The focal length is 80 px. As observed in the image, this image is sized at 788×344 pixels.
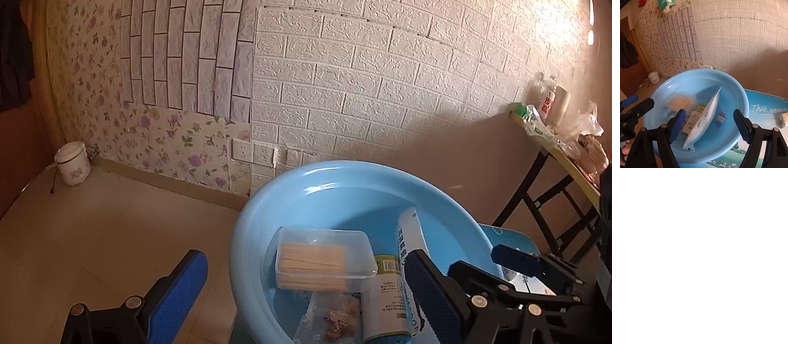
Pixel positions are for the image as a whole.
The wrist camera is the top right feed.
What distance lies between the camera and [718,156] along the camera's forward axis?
0.239ft

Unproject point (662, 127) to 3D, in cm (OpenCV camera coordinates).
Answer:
(-4.5, 4.5, 6.7)

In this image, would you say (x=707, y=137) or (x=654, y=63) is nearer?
(x=707, y=137)

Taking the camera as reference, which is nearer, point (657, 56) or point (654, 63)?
point (657, 56)

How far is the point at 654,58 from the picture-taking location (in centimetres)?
126.3

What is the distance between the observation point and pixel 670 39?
809 millimetres

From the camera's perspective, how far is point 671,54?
3.210 ft

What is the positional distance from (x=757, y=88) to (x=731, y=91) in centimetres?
69.4

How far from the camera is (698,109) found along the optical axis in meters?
0.20

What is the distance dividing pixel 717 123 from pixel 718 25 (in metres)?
0.66

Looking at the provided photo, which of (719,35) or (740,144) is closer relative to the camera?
(740,144)

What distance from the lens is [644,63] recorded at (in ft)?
5.02

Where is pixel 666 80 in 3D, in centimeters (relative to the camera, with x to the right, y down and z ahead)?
(-12.5, -1.3, 24.6)

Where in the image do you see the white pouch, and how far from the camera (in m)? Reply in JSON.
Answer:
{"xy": [704, 116], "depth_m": 0.154}

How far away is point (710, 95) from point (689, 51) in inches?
27.67

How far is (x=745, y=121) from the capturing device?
72 millimetres

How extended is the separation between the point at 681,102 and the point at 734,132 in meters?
0.18

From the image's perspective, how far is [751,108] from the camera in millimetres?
214

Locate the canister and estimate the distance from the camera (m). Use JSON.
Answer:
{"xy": [691, 119], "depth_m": 0.177}
